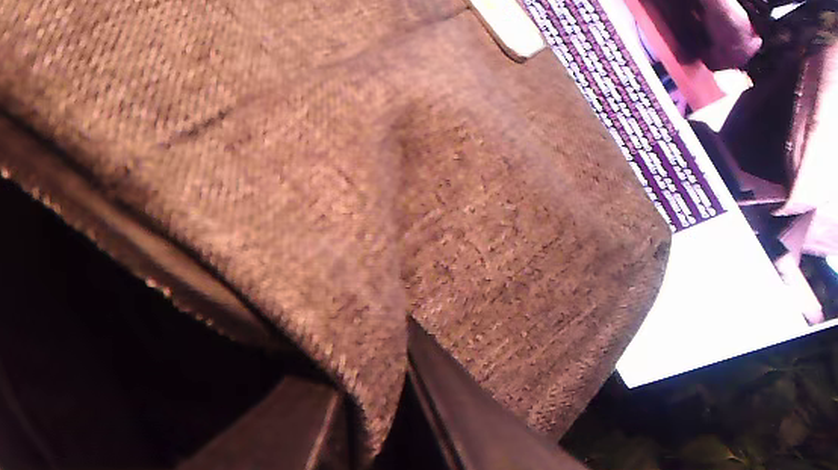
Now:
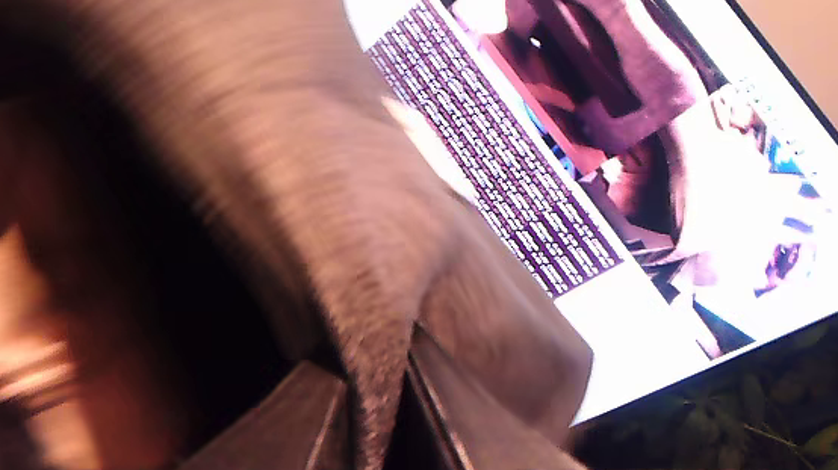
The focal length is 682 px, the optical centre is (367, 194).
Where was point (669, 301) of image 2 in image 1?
[774, 260]
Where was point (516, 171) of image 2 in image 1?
[615, 101]
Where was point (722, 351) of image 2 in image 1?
[824, 317]
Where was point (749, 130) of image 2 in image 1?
out of view
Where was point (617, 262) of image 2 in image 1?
[719, 212]
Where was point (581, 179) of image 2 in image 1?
[691, 116]
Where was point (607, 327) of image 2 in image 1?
[695, 283]
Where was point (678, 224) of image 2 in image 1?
[798, 174]
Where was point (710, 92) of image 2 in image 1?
out of view
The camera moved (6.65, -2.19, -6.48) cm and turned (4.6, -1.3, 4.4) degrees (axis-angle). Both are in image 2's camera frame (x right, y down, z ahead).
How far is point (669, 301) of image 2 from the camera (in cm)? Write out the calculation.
Same point in image 1: (774, 260)
Lens distortion: small
Without the rotation = (774, 260) rotated by (-4.6, 1.3, -4.4) degrees = (805, 284)
Shift in x = 805 - 669 = 136 px
Pixels from centre = 805 - 367 = 438 px
Depth = (focal length * move right - pixels from centre * move ahead) / shift = (682 * 6.65 - 438 * (-6.48)) / 136 = (4535.3 - (-2838.24)) / 136 = 7373.54 / 136 = 54.2 cm
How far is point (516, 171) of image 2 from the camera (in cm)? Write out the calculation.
Same point in image 1: (615, 101)
Lens distortion: small
Without the rotation = (615, 101) rotated by (-4.6, 1.3, -4.4) degrees = (625, 136)
Shift in x = 625 - 516 = 109 px
Pixels from centre = 625 - 367 = 258 px
Depth = (focal length * move right - pixels from centre * move ahead) / shift = (682 * 6.65 - 258 * (-6.48)) / 109 = (4535.3 - (-1671.84)) / 109 = 6207.14 / 109 = 56.9 cm
